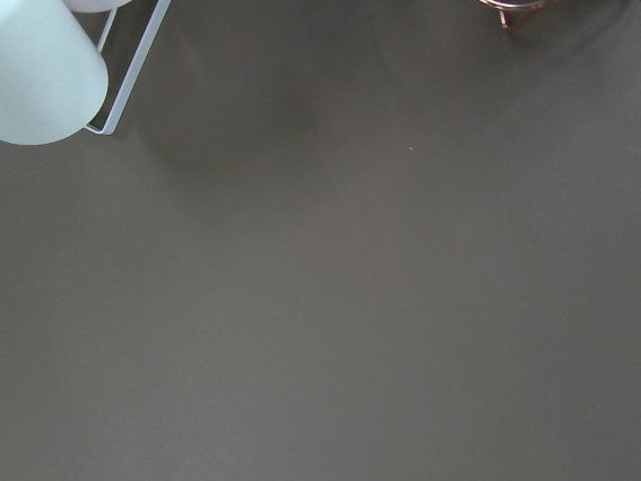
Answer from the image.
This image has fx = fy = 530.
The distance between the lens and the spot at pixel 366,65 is 39.8 cm.
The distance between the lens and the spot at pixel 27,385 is 46.6 cm.
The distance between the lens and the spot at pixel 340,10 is 39.3 cm.
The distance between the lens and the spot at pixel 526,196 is 40.6 cm.
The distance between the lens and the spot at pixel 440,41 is 39.2 cm.
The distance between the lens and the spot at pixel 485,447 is 44.2 cm.
